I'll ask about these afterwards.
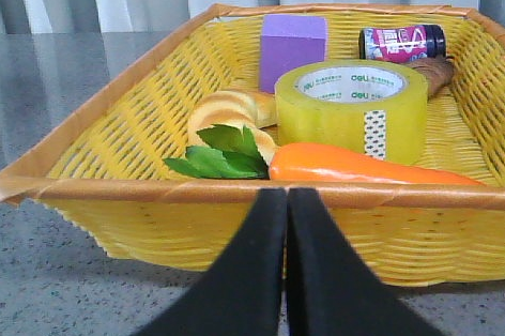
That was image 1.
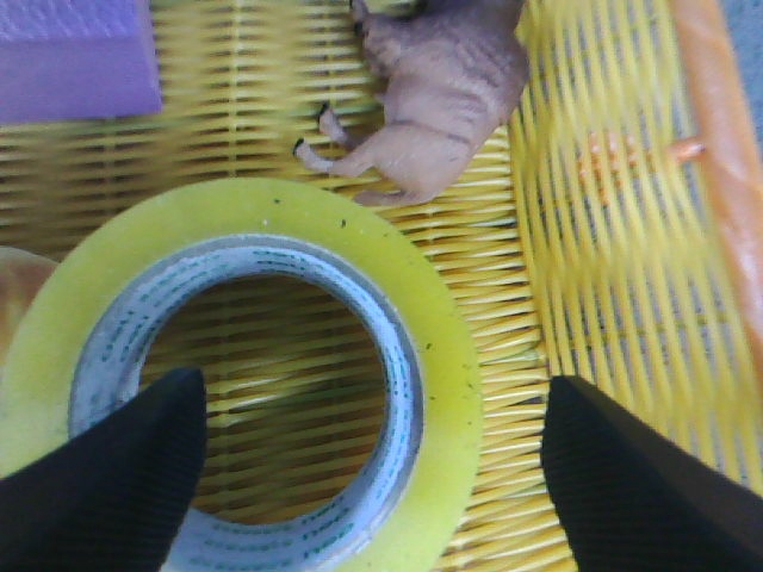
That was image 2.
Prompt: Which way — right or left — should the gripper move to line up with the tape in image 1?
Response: right

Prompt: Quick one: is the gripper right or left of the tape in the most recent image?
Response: right

